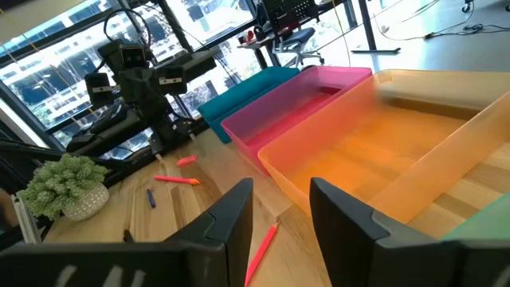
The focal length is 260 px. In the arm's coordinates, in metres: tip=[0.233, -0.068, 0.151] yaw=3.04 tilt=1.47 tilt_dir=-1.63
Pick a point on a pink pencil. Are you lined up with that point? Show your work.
Pink pencil: at (272, 232)
Spot straight below the gripper: below the picture
Offset right in the picture ≈ -0.066 m
Offset up in the picture ≈ 0.148 m
Picture right, in the arm's axes = (cos(yaw), sin(yaw)) = (cos(3.04), sin(3.04)) = (-0.995, 0.101)
Picture up, in the arm's axes = (-sin(yaw), cos(yaw)) = (-0.101, -0.995)
Move = offset right · picture right + offset up · picture up = -0.066 · (-0.995, 0.101) + 0.148 · (-0.101, -0.995) = (0.051, -0.154) m
Target = tip + move = (0.233, -0.068) + (0.051, -0.154) = (0.284, -0.222) m
Distance to move = √(0.051² + (-0.154)²) = 0.162 m
Lined up (within 0.02 m)? 0.162 ≥ 0.02, so no
